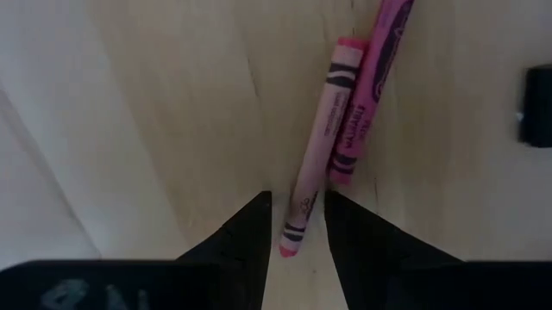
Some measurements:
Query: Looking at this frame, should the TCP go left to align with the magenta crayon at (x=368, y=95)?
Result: No
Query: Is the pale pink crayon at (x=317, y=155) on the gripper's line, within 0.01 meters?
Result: No
